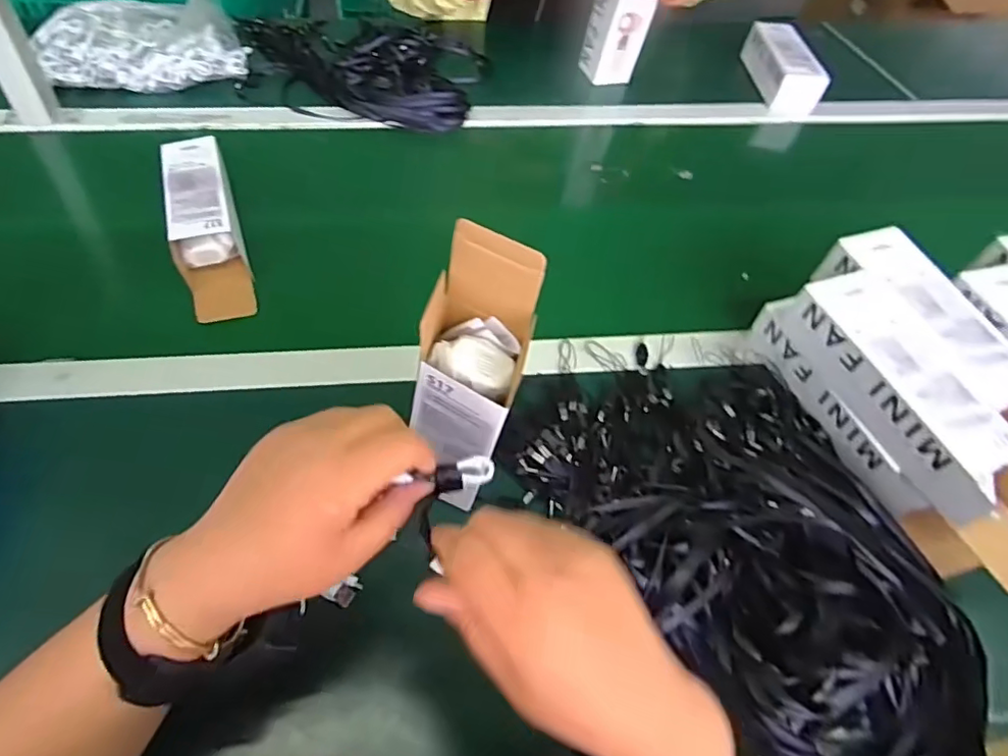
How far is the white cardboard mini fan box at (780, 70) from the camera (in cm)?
94.8
